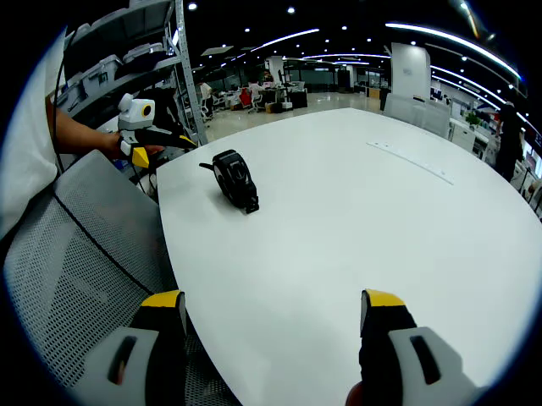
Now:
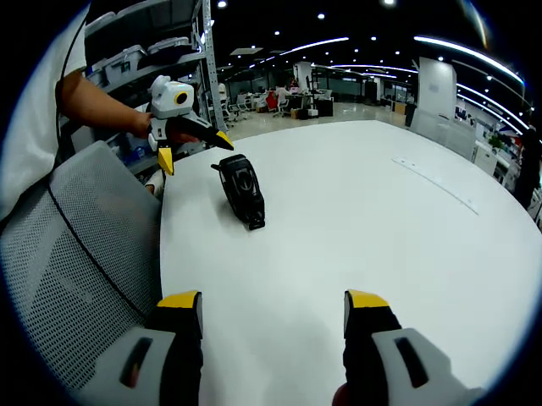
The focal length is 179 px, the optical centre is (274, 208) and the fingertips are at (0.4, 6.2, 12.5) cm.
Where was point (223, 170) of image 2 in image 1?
[218, 164]
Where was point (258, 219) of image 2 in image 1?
[253, 203]
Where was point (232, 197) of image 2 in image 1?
[227, 187]
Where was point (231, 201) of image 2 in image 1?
[227, 191]
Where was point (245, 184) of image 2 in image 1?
[239, 174]
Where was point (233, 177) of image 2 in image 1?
[228, 169]
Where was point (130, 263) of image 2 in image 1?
[138, 263]
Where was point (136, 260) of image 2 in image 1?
[144, 259]
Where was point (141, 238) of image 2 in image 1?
[146, 239]
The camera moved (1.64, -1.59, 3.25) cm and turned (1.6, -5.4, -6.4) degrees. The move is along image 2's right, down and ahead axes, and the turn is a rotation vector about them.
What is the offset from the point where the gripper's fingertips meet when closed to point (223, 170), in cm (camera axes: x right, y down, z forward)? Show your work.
Match in image 1: (218, 164)
Lens distortion: too large to triangulate
Depth: about 24.4 cm
Right of the camera: about -7.2 cm
Down from the camera: about -5.4 cm
From the fingertips = (right, down, depth) - fingertips = (-7.2, -5.4, 24.4) - (0.4, 6.2, 12.5) = (-7.6, -11.6, 11.9) cm
Would closing now pinch that exact spot? no
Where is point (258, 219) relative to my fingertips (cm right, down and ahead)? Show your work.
Match in image 1: (253, 203)
Lens distortion: small
Without the rotation = (253, 203) rotated by (-1.6, 5.4, 6.4) degrees = (270, 207)
Disparity in x = 270 - 258 = 12 px
Pixels from centre = 270 - 274 = -4 px
Depth = (focal length * move right - pixels from centre * move ahead) / disparity = (179 * 1.64 - (-4) * 3.25) / 12 = (293.56 - (-13)) / 12 = 306.56 / 12 = 25.5 cm
Right of the camera = (x - centre x) * depth / focal length = (258 - 274) * 25.5 / 179 = -2.3 cm
Down from the camera = (y - centre y) * depth / focal length = (219 - 208) * 25.5 / 179 = 1.6 cm
From the fingertips = (right, down, depth) - fingertips = (-2.3, 1.6, 25.5) - (0.4, 6.2, 12.5) = (-2.7, -4.6, 13.0) cm
Would closing now pinch that exact spot? no
